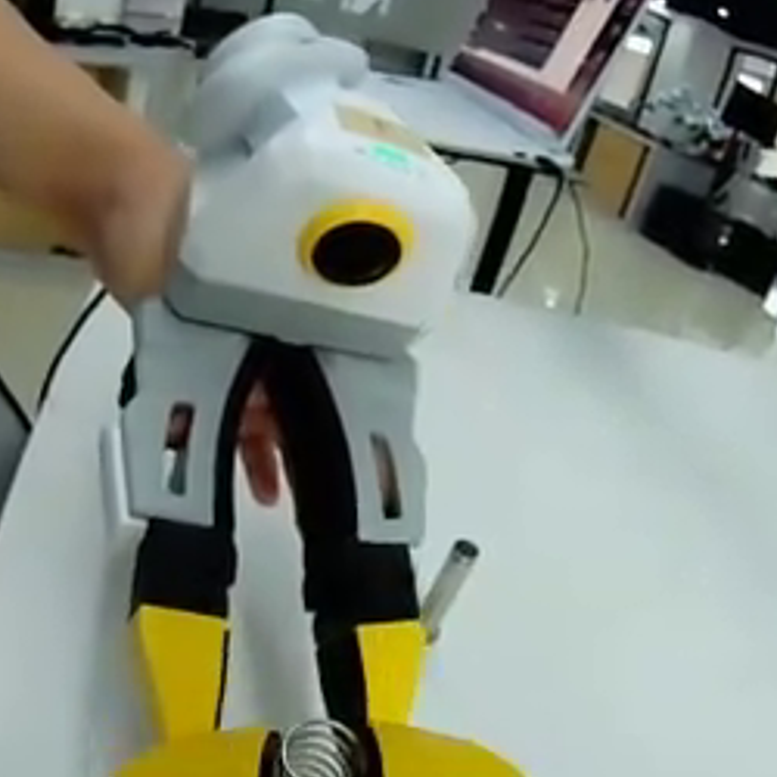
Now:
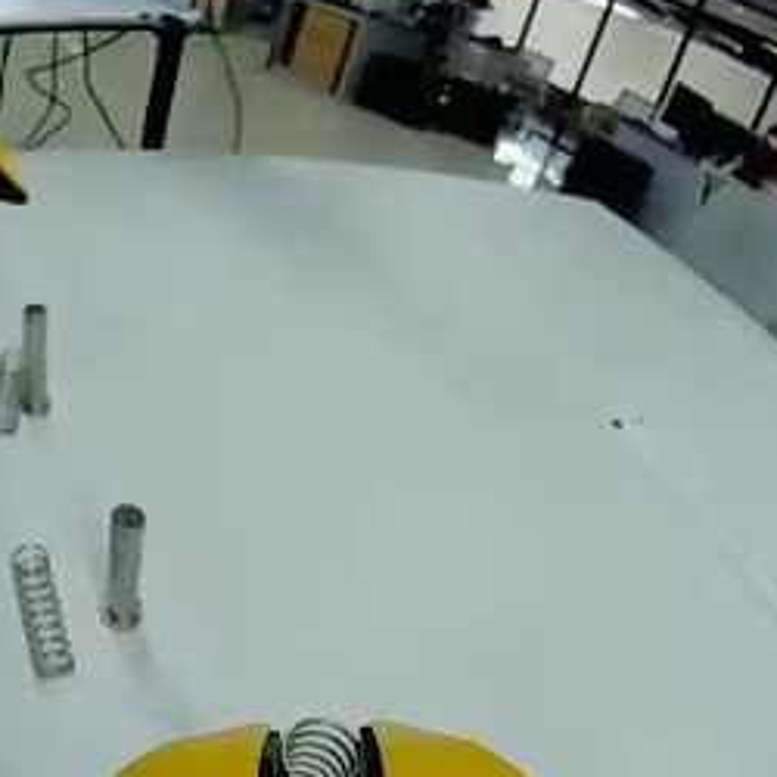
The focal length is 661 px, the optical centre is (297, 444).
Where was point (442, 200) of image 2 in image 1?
[763, 393]
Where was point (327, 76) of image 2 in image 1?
[616, 199]
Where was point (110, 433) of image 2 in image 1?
[497, 671]
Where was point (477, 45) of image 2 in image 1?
[758, 185]
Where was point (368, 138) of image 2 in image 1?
[653, 273]
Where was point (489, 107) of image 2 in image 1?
[766, 253]
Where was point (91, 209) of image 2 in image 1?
[458, 358]
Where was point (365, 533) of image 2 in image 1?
out of view
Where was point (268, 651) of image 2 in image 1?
out of view
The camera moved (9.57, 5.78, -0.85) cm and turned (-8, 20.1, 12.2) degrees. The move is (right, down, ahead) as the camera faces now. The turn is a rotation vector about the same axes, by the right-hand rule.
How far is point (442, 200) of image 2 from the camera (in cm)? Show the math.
Match in image 1: (763, 393)
Lens distortion: too large to triangulate
Estimated depth ≈ 76.0 cm
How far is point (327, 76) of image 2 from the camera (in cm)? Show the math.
Match in image 1: (616, 199)
Lens distortion: too large to triangulate
Estimated depth ≈ 469.2 cm
